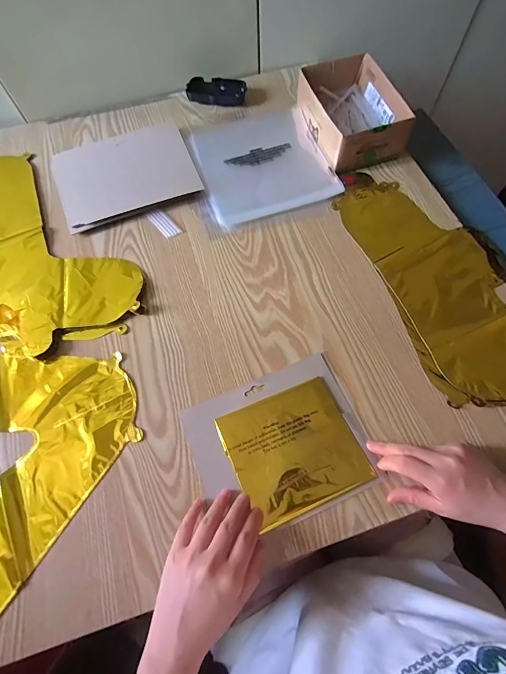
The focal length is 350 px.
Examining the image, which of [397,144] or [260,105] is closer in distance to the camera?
[397,144]

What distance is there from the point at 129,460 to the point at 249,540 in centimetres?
16.8

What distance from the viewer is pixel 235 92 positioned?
2.190 ft

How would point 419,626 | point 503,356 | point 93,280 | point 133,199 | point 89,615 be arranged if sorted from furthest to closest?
point 133,199, point 93,280, point 503,356, point 89,615, point 419,626

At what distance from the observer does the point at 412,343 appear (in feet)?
1.50

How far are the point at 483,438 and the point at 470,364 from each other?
0.09 metres

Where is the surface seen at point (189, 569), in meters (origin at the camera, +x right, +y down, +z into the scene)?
(-0.058, 0.212, 0.317)

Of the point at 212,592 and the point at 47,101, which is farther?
the point at 47,101

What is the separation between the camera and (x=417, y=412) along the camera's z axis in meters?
0.42

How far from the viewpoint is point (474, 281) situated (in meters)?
0.48

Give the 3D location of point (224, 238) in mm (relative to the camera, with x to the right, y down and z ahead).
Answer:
(-45, -153, 540)

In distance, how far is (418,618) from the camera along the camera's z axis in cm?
30.9

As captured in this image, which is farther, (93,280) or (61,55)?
(61,55)

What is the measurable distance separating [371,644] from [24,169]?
2.674ft

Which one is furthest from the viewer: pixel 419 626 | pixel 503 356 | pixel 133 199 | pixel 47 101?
pixel 47 101

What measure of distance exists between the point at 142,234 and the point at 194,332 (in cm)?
19.6

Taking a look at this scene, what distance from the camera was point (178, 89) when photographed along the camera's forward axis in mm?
697

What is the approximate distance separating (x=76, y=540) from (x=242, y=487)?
188mm

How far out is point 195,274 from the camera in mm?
515

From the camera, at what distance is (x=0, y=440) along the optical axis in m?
0.43

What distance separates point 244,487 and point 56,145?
0.67 m

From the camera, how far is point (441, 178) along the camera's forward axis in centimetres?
61.9

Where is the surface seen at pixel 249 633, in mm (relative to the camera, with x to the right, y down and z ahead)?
(-5, 372, 437)
